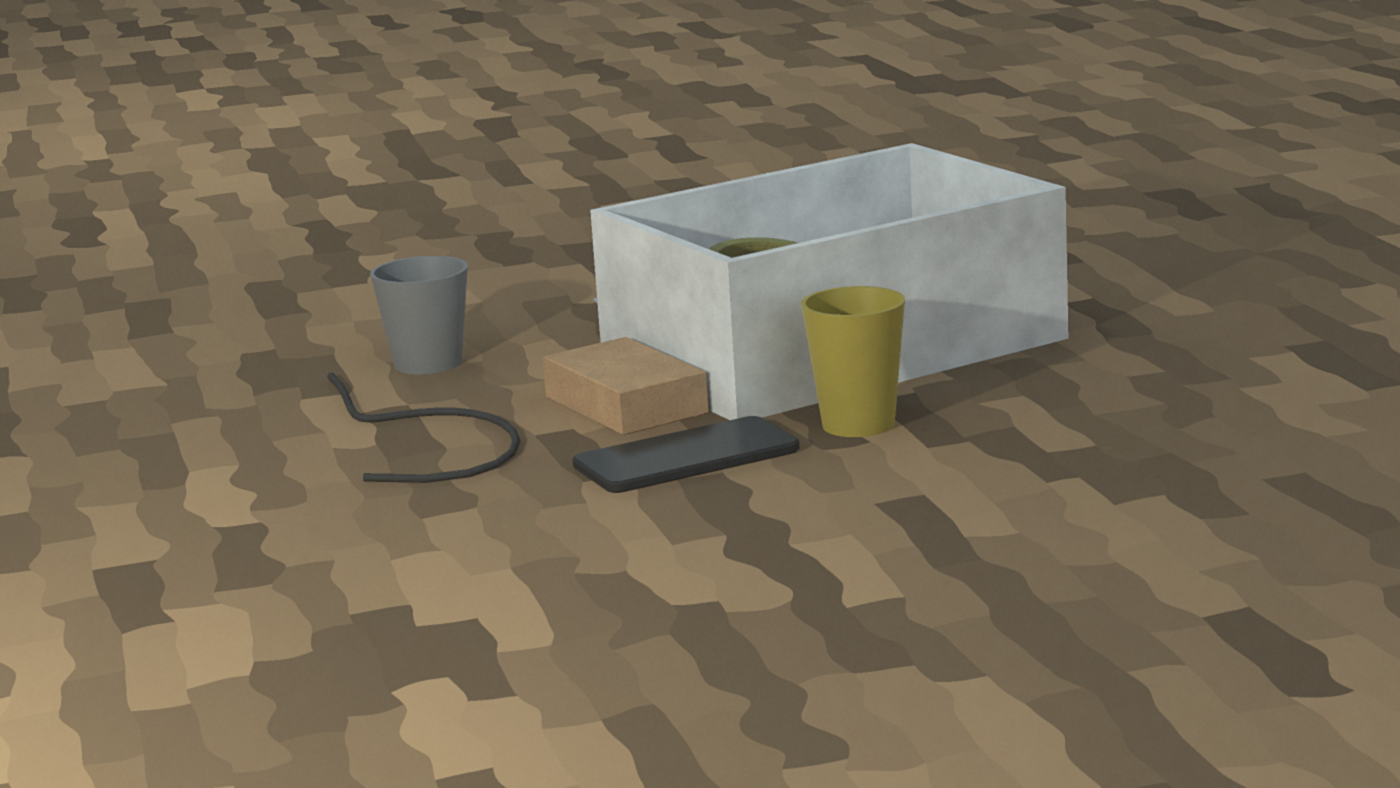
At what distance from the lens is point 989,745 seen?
143.2 cm

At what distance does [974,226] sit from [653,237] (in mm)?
239

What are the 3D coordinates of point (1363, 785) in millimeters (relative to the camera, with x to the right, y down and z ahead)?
(333, 197, 1363)

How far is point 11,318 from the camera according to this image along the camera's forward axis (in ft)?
7.620

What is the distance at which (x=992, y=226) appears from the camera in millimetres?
2024

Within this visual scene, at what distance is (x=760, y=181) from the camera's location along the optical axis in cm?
213.7

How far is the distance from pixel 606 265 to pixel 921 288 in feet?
0.803

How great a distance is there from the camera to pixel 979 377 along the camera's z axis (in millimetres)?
2012

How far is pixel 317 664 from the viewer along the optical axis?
1.586 metres

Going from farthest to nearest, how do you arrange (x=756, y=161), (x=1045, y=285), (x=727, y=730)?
(x=756, y=161)
(x=1045, y=285)
(x=727, y=730)

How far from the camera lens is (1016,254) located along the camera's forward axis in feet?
6.699

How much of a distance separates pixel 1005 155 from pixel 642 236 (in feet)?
2.429

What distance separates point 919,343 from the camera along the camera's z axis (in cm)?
201.5

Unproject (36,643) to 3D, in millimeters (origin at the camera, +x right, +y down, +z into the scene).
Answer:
(-401, 151, 1642)

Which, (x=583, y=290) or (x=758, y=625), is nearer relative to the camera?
(x=758, y=625)

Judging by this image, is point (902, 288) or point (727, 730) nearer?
point (727, 730)

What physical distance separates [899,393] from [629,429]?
204 mm
